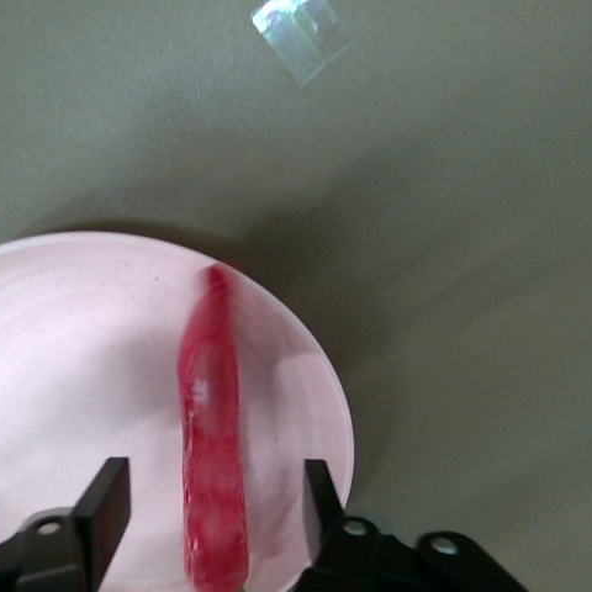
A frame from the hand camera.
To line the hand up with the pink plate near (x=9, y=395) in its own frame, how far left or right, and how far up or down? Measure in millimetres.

88 millimetres to the left, 20 millimetres up

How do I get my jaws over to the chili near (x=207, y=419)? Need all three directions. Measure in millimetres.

4 millimetres to the left, 16 millimetres up, 16 millimetres forward

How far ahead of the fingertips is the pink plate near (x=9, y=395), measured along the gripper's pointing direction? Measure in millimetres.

approximately 34 millimetres

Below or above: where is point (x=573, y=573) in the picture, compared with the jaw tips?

below

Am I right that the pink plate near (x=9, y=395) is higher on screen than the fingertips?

yes

